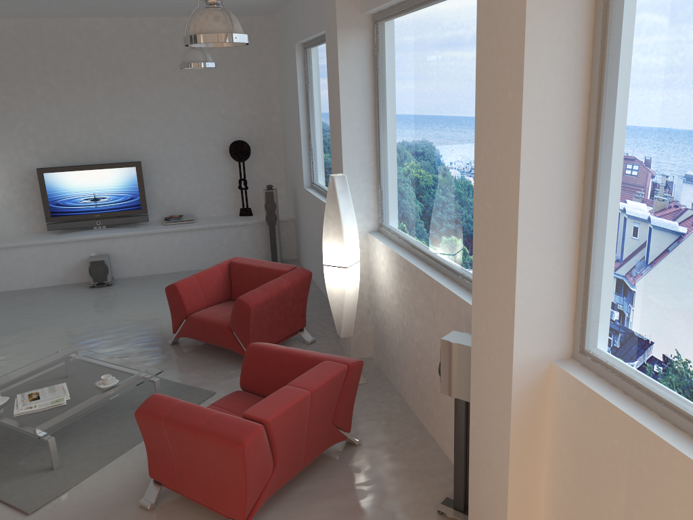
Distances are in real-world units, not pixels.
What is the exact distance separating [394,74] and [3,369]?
4.53 meters

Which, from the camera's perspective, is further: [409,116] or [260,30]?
[260,30]

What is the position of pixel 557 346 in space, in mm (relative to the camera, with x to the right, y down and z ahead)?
(951, 389, 2708)

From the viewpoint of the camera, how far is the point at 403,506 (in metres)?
3.61

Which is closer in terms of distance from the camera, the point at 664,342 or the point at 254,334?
the point at 664,342

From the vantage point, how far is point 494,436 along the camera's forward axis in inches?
115

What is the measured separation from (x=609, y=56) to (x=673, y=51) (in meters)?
0.32

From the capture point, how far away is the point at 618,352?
2.47 m

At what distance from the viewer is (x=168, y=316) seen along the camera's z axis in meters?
6.91

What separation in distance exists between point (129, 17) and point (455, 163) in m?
6.37

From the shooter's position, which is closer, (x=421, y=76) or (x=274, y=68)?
(x=421, y=76)

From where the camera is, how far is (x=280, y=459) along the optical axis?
3455mm

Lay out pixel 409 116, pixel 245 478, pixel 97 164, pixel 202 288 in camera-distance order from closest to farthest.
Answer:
pixel 245 478
pixel 409 116
pixel 202 288
pixel 97 164

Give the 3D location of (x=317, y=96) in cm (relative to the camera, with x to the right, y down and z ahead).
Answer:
(-35, -196, 719)

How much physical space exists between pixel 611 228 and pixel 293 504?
247 centimetres

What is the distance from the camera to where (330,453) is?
4166 millimetres

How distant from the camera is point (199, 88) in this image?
8.68 metres

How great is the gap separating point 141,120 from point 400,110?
530 centimetres

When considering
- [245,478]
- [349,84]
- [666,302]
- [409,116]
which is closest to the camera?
[666,302]

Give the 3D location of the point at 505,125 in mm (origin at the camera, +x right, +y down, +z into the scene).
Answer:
(664, -559, 2500)

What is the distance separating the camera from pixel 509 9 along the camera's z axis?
237 cm

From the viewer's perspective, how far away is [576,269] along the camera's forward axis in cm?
263

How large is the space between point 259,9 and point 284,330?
4.63m
